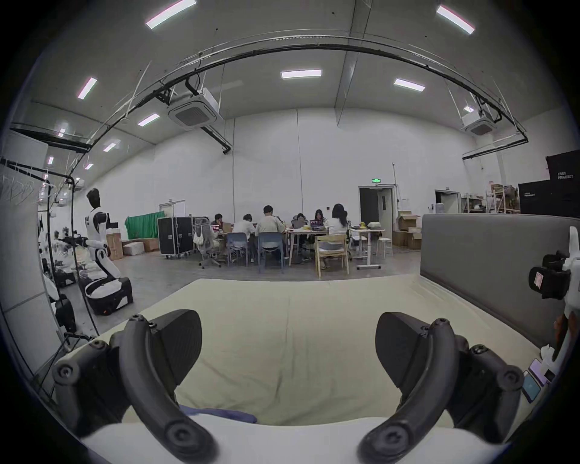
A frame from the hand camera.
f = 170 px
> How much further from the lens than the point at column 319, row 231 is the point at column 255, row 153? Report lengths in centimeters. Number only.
269
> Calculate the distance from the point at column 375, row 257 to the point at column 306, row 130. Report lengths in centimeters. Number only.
510
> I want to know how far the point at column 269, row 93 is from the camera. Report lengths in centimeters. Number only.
469
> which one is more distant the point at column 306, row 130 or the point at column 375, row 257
point at column 306, row 130
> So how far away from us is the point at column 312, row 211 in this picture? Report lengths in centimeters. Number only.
604
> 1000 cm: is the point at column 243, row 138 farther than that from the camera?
No
